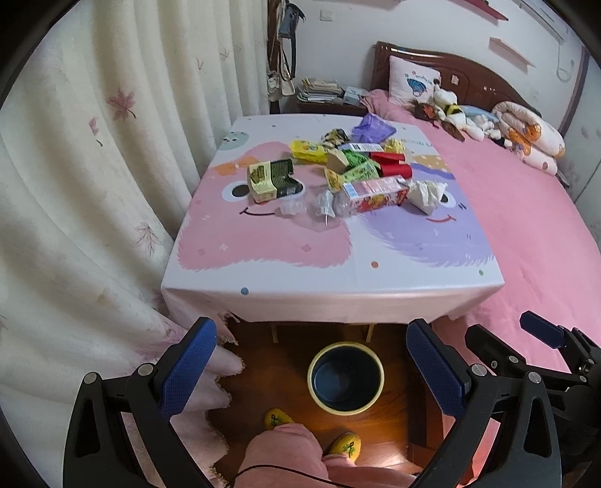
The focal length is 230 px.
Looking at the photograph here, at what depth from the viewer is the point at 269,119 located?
2.218ft

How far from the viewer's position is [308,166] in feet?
1.69

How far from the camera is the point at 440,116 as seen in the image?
3.546ft

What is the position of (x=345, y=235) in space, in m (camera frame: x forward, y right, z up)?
(0.397, 0.066, 0.029)

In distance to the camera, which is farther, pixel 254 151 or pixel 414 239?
pixel 254 151

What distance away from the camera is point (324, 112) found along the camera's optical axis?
1341mm

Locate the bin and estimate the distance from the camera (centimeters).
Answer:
(345,377), 72.7 centimeters

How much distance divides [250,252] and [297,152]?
0.28m

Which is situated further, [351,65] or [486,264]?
[351,65]

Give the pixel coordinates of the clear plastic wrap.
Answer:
[311,204]

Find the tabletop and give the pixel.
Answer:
(300, 270)

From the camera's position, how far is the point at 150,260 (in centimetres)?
34.8

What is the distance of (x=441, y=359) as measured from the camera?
8.1 cm

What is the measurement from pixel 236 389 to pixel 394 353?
621mm

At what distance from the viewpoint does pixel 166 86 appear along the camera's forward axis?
0.34 meters

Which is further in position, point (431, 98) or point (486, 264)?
point (431, 98)

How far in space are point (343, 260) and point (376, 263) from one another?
0.06 meters

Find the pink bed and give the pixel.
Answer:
[526,210]

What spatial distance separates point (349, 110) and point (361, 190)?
4.084 feet

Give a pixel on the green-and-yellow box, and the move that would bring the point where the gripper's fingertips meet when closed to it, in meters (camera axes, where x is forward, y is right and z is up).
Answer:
[271,180], offset (0.320, -0.075, 0.183)

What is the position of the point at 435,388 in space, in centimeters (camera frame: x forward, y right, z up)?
(8.1, 5.9, -6.3)

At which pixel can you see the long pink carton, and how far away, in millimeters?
(375, 193), 404 millimeters

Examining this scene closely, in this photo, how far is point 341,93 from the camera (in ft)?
4.32
